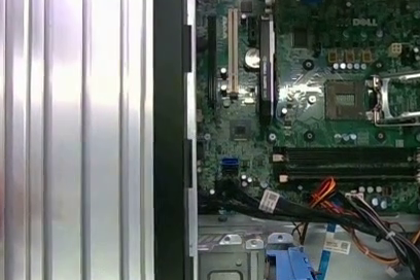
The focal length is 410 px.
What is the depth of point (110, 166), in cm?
42.8
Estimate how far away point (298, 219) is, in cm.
35.8
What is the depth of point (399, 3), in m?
0.431
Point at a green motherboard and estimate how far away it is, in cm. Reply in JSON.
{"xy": [323, 100], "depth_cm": 42.5}
